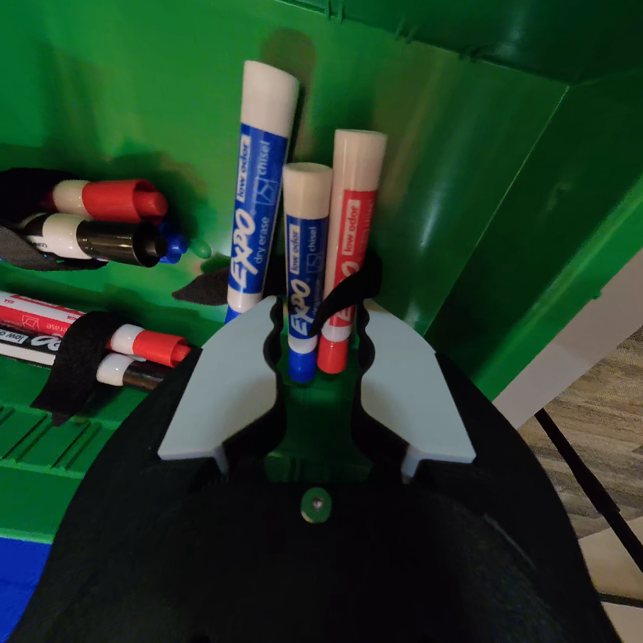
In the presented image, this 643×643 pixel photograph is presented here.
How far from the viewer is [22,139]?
115 millimetres

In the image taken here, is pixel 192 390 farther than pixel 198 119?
No

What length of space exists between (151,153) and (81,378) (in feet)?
0.39

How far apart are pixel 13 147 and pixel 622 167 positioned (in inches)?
8.77

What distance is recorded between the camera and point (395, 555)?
0.04 meters

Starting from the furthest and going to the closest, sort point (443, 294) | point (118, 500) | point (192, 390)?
point (443, 294) > point (192, 390) > point (118, 500)

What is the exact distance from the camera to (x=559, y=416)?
127.4 centimetres

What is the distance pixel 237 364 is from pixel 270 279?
60mm

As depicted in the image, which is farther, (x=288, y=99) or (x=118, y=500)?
(x=288, y=99)

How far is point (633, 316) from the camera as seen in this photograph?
0.15 meters

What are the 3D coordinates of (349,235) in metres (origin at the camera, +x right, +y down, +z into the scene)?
(0.011, -0.034, 0.106)

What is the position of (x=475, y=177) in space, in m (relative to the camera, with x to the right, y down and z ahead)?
(0.064, -0.060, 0.112)

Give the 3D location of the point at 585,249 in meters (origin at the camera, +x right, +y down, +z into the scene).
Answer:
(0.080, -0.022, 0.081)

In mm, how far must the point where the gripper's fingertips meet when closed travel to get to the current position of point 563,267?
98

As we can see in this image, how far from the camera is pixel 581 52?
7.4 cm

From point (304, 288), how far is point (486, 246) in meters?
0.08

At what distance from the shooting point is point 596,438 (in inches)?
53.01

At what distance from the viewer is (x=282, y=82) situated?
0.09 m

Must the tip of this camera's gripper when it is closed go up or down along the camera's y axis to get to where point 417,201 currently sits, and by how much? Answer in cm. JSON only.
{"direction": "up", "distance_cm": 4.3}

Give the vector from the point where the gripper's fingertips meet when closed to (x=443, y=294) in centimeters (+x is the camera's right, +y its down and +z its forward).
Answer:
(6.7, -0.5, 0.1)

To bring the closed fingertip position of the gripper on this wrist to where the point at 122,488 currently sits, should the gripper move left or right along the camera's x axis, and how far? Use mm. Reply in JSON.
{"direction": "left", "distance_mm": 40}

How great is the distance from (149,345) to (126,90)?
115 millimetres

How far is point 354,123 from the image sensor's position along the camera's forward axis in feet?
0.34

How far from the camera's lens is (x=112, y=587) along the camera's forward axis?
0.133 feet

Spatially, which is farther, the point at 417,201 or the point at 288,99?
the point at 417,201

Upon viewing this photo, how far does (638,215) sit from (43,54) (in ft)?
0.66

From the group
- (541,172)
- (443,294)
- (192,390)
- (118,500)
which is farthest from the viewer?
(443,294)
